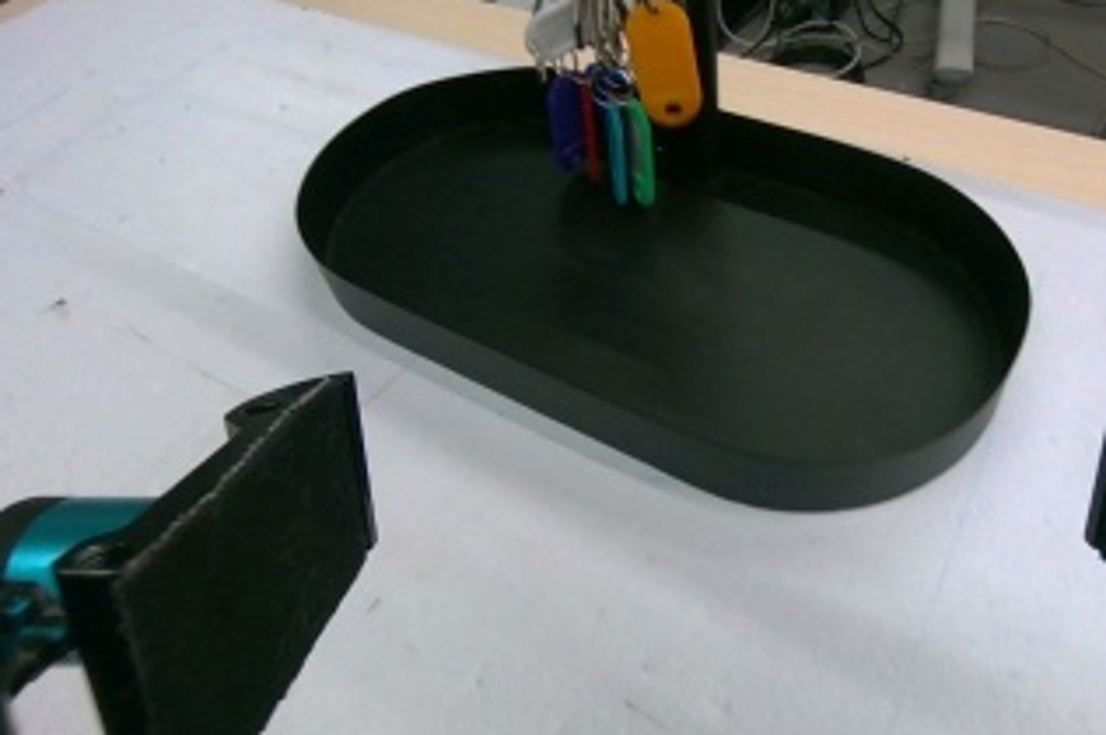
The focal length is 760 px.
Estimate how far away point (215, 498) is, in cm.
6.3
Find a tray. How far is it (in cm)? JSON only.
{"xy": [817, 477], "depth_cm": 22.9}
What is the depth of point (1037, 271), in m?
0.30
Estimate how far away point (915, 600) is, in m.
0.22
